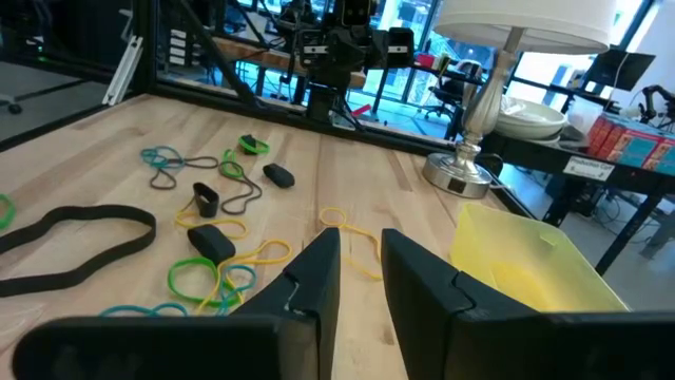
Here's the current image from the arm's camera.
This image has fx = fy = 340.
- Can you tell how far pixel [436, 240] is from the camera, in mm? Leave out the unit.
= 456
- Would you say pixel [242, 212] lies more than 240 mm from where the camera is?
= yes
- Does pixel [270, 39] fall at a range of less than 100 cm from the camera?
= no
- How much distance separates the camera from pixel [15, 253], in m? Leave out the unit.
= 0.276
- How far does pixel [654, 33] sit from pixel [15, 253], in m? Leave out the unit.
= 4.913
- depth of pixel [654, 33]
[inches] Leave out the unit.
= 133.5
